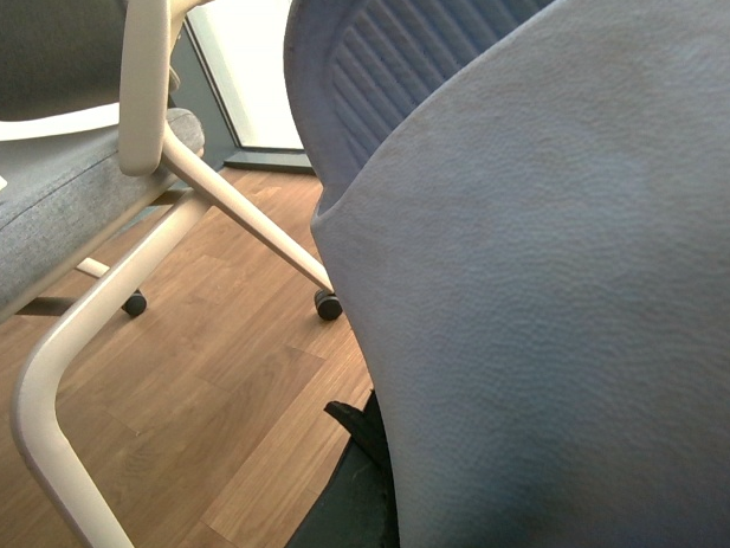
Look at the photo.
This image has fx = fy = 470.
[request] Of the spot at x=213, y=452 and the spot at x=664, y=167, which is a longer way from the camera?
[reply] the spot at x=213, y=452
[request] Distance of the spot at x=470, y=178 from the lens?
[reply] about 6.4 cm
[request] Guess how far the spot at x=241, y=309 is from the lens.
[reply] about 110.3 cm
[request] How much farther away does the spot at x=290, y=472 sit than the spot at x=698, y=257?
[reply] about 66.1 cm
